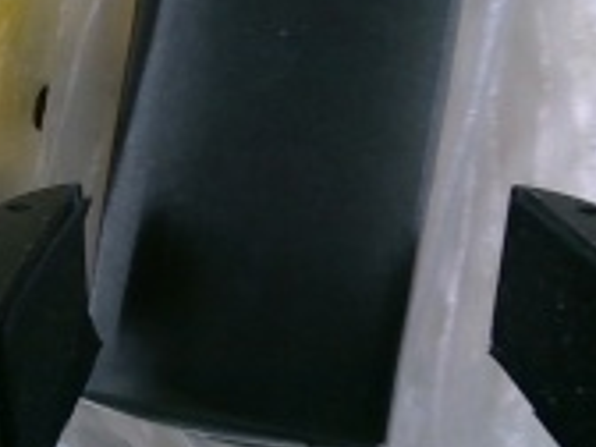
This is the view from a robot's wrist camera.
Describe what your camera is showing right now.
A dark, box-like object with a smooth face lies between two black gripper fingers, with pale, shiny, plastic-like material around it.
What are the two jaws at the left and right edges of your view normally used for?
They are used for gripping and holding objects.
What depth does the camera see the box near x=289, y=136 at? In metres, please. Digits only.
0.111
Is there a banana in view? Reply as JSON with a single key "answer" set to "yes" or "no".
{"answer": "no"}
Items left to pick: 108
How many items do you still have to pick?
108 items
